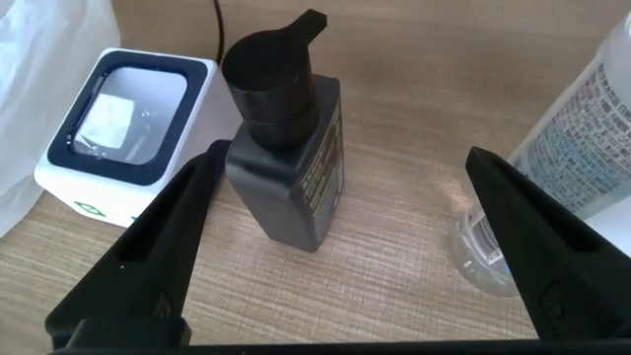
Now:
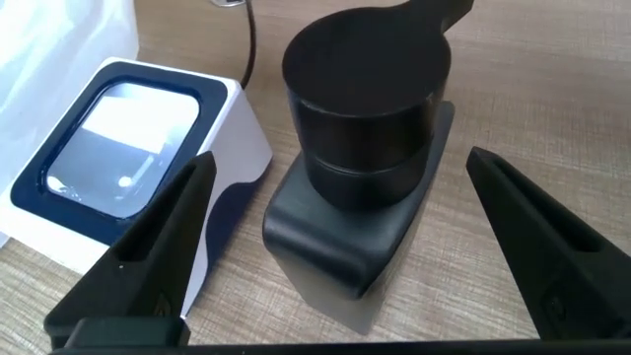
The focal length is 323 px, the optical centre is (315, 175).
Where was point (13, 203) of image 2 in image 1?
[50, 162]
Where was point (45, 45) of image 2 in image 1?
[52, 41]
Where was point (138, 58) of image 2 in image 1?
[124, 45]
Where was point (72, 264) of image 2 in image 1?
[99, 205]
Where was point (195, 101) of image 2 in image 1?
[184, 78]
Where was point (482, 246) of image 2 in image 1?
[405, 172]
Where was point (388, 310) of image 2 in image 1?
[339, 221]
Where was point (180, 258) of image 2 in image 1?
on the gripper
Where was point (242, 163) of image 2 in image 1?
[221, 126]
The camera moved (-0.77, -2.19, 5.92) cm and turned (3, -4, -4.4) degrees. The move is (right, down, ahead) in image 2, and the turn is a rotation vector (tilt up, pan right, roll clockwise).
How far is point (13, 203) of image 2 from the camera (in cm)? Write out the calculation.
Match in image 1: (50, 162)
Lens distortion: small
Corrected for the turn = (50, 162) rotated by (-3, 4, 4.4) degrees = (87, 161)
Shift in x = 87 - 13 = 74 px
Pixels from centre = 87 - 315 = -228 px
Depth = (focal length · move right - pixels from centre · move ahead) / shift = (323 · (-0.77) - (-228) · 5.92) / 74 = (-248.71 - (-1349.76)) / 74 = 1101.05 / 74 = 14.9 cm
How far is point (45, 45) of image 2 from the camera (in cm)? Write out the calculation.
Match in image 1: (52, 41)
Lens distortion: small
Corrected for the turn = (52, 41) rotated by (-3, 4, 4.4) degrees = (102, 49)
Shift in x = 102 - 45 = 57 px
Pixels from centre = 102 - 315 = -213 px
Depth = (focal length · move right - pixels from centre · move ahead) / shift = (323 · (-0.77) - (-213) · 5.92) / 57 = (-248.71 - (-1260.96)) / 57 = 1012.25 / 57 = 17.8 cm
